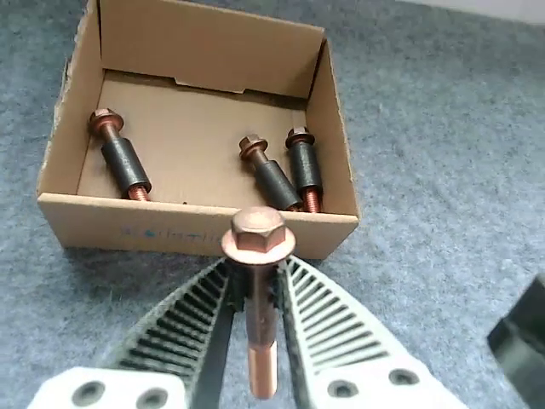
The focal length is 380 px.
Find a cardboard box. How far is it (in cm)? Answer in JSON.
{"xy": [196, 77], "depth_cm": 27.4}
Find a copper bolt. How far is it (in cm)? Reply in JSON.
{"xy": [258, 242], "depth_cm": 10.7}
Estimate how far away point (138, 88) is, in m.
0.27
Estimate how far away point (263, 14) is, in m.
0.35
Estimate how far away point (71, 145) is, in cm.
20.6
